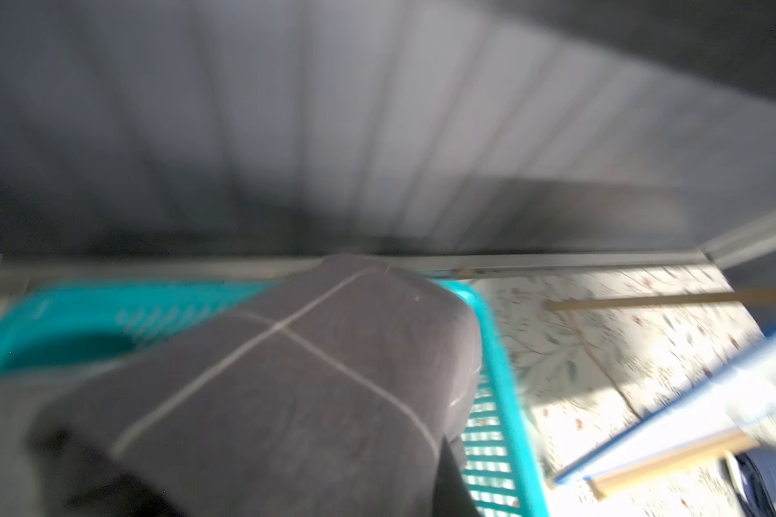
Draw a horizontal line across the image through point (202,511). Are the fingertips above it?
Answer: yes
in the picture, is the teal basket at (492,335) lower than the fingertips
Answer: no
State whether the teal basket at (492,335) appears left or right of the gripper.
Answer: right
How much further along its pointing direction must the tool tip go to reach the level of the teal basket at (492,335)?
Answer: 14 cm
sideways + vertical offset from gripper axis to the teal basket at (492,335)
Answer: right: 9 cm, down: 9 cm
